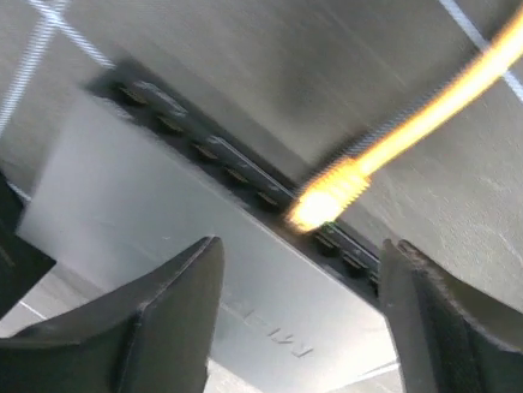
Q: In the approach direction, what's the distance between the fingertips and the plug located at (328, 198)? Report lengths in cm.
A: Roughly 2.4 centimetres.
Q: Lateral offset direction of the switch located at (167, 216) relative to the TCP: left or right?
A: Left.
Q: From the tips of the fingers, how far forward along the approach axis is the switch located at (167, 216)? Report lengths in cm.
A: Roughly 2.6 centimetres.
